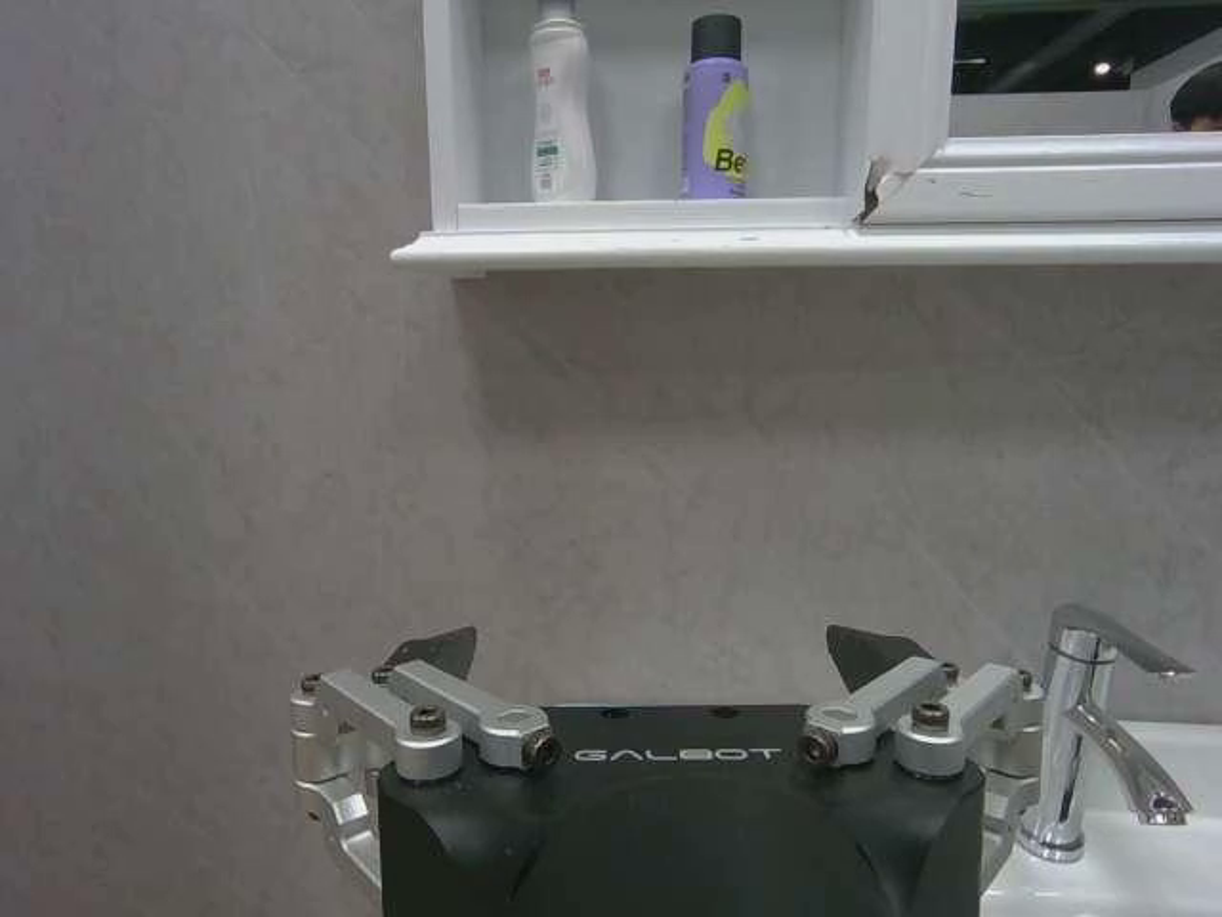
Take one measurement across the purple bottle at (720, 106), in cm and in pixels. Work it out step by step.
True span ≈ 4.2 cm
Edge pixels: (683, 105), (746, 107)
Span in pixels = √((746 - 683)² + (107 - 105)²) = 63 px
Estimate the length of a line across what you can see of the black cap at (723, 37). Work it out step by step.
True span ≈ 3.2 cm
Edge pixels: (694, 37), (741, 37)
Span in pixels = 741 - 694 = 47 px
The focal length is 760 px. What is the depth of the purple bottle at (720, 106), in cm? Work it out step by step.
Depth = focal length × true span / span in pixels = 760 × 4.2 / 63 = 50.7 cm
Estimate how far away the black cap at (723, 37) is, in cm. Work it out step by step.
Depth = focal length × true span / span in pixels = 760 × 3.2 / 47 = 51.7 cm
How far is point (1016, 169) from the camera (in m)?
0.451
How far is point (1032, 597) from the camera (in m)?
0.614
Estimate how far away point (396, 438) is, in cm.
63.9
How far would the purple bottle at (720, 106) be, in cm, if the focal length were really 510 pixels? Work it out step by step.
Depth = focal length × true span / span in pixels = 510 × 4.2 / 63 = 34.0 cm
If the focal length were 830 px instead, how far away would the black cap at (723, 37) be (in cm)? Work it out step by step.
Depth = focal length × true span / span in pixels = 830 × 3.2 / 47 = 56.5 cm
